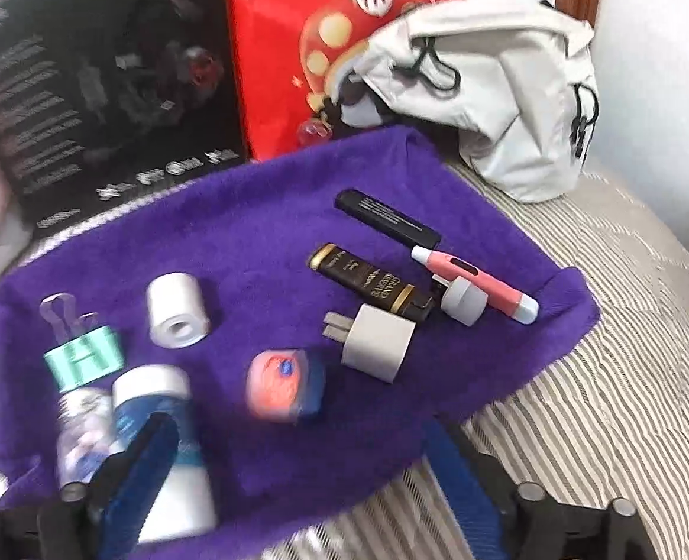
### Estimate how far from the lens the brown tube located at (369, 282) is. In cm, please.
Around 21.0 centimeters

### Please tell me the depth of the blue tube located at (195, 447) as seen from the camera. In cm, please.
Around 12.4 centimeters

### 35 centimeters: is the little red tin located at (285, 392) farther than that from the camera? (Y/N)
N

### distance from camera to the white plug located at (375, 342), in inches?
Around 6.6 inches

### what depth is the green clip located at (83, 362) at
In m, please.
Around 0.159 meters

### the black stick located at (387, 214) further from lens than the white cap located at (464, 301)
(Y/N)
Y

